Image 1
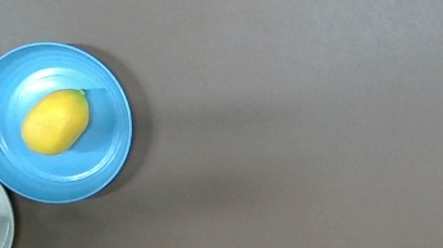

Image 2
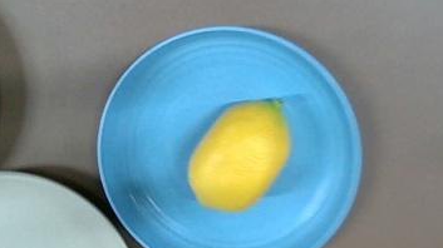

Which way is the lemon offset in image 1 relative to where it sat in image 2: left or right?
left
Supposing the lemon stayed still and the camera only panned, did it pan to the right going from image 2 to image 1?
yes
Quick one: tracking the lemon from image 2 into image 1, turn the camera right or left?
left
